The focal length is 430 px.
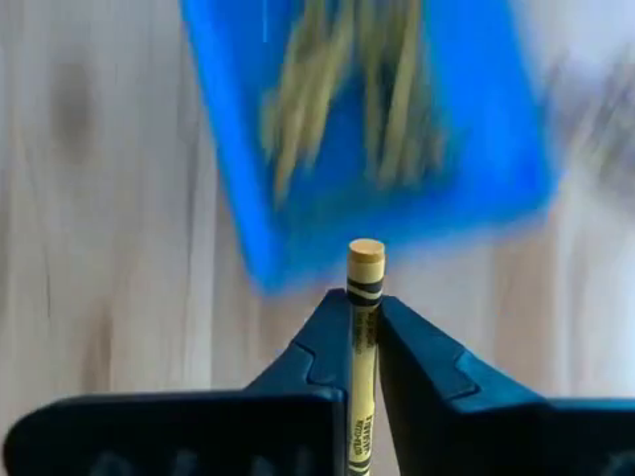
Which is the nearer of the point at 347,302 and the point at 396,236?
the point at 347,302

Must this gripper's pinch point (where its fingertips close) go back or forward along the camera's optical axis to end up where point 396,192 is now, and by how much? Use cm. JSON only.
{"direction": "forward", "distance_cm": 8.8}

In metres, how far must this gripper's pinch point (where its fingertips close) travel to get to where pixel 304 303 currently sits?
0.09

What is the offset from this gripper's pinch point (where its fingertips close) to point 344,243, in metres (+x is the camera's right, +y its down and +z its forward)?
(-0.002, -0.016, 0.088)

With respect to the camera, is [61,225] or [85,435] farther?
[61,225]

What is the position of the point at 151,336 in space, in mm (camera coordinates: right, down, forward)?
(-74, 44, 193)

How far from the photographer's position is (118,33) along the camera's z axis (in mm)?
195

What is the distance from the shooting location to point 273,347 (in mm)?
196

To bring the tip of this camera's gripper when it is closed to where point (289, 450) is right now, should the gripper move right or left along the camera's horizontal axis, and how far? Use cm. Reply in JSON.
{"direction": "left", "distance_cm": 1.7}

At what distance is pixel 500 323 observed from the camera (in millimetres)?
204

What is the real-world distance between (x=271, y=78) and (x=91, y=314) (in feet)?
0.43

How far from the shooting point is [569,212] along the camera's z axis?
0.21 metres

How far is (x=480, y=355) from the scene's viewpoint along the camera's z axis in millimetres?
203

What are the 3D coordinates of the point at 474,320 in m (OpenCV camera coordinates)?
(0.075, 0.040, 0.203)

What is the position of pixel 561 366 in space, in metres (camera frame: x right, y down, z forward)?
(0.120, 0.063, 0.205)

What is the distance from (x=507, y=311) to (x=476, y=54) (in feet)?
0.41

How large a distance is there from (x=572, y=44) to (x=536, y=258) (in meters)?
0.11

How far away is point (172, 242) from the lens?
0.638 ft

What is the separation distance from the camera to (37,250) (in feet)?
0.62

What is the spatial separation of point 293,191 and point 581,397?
0.569ft

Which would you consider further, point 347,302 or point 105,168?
point 105,168

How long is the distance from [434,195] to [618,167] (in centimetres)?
9.9

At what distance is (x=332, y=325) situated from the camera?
3.27 inches

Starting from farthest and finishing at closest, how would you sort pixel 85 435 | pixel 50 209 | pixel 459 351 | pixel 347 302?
pixel 50 209 > pixel 347 302 > pixel 459 351 > pixel 85 435

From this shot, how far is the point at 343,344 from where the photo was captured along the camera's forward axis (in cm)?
7.5

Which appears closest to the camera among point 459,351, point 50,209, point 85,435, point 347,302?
point 85,435

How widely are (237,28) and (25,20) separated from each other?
0.09 meters
